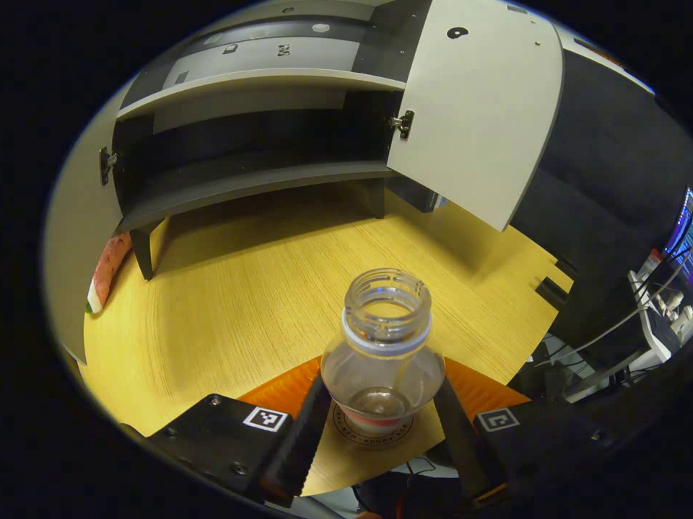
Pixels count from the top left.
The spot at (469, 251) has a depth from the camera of 15.0 in.
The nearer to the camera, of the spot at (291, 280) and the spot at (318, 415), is the spot at (318, 415).
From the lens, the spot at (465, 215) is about 19.2 in away.
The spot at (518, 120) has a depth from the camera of 5.9 in.
